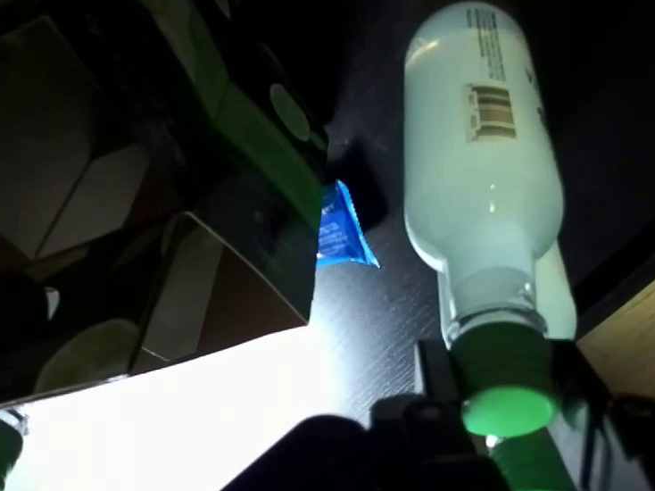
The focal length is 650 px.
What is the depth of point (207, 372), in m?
0.407
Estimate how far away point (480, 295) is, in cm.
17.0
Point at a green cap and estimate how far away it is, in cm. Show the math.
Pixel: (502, 352)
Edges: (495, 322), (517, 435)
Size in the image = √((517 − 495)² + (435 − 322)²) = 115 px
Real size ≈ 2.8 cm
Distance = focal length × real size ÷ size in the image = 650 × 2.8 ÷ 115 = 15.8 cm
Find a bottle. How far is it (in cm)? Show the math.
Pixel: (482, 178)
Edges: (405, 220), (561, 218)
Size in the image = √((561 − 405)² + (220 − 218)²) = 156 px
Real size ≈ 4.6 cm
Distance = focal length × real size ÷ size in the image = 650 × 4.6 ÷ 156 = 19.2 cm
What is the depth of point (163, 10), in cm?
17.6
